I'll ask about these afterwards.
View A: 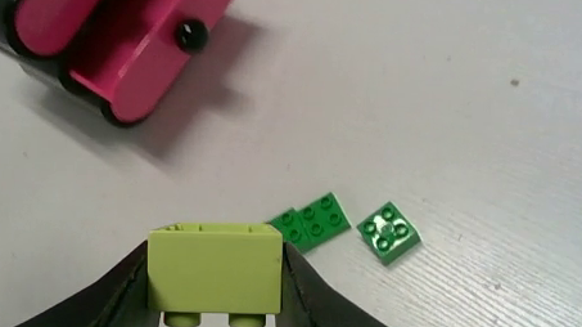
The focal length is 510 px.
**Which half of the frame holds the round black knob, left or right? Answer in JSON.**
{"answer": "left"}

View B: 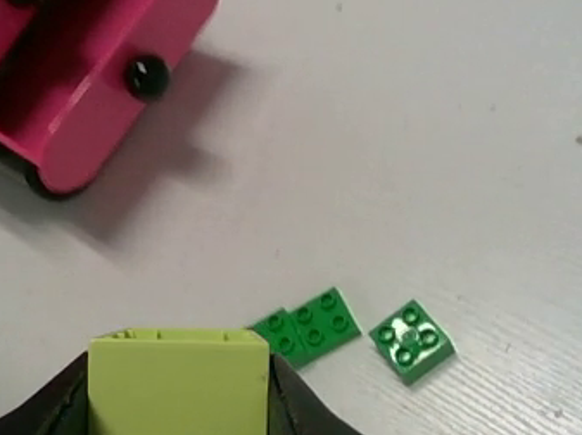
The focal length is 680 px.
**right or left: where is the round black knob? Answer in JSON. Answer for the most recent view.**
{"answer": "left"}

